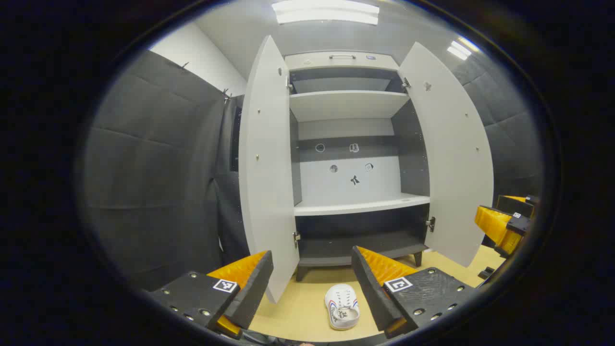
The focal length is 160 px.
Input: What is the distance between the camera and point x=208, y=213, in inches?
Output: It's about 31.0 in away.
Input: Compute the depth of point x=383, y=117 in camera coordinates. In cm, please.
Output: Maybe 70.8 cm.
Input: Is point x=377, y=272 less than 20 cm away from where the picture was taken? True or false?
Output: true
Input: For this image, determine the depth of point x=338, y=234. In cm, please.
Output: Its depth is about 65.3 cm.
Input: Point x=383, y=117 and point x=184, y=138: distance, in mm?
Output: It's about 1225 mm.
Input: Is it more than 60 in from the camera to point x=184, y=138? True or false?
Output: false
